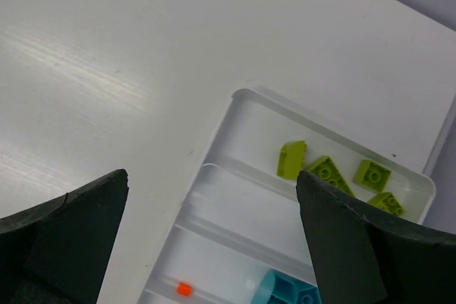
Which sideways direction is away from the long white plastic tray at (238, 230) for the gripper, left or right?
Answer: left
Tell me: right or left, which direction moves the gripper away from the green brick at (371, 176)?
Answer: left
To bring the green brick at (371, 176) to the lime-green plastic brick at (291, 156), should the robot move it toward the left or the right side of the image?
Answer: left
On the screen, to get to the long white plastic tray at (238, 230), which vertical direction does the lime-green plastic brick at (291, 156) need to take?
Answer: down
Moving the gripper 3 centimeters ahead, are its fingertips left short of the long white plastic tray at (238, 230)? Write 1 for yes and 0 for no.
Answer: 1
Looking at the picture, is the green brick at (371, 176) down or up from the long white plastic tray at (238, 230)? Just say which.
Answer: up
